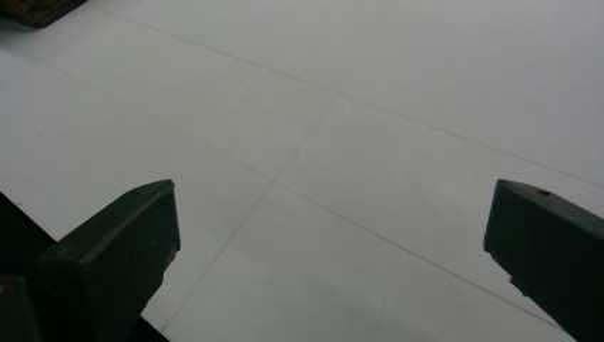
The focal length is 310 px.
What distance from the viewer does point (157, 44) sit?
12.32 inches

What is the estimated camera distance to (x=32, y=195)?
227mm

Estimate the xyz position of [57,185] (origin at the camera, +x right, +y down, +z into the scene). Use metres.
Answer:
(-0.182, 0.011, 0.229)

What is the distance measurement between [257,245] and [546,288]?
144 millimetres

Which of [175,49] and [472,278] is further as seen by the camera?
[175,49]

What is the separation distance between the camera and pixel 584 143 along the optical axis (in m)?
0.204

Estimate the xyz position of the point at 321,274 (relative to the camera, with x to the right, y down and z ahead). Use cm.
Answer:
(1.1, 5.9, 17.6)

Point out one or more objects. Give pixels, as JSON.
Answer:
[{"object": "basket", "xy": [36, 9]}]

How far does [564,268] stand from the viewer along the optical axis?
0.225 ft

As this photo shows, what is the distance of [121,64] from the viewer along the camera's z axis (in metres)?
0.302

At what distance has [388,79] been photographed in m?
0.253

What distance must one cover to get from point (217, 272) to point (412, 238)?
0.382ft

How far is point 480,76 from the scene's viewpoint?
0.245m

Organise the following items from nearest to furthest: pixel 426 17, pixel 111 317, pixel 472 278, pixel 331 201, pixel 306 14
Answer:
pixel 111 317, pixel 472 278, pixel 331 201, pixel 426 17, pixel 306 14

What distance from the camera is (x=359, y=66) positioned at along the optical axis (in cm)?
26.5

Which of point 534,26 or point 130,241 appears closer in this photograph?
point 130,241

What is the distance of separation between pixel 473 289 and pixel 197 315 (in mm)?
150

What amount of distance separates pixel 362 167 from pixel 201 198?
11.1 cm
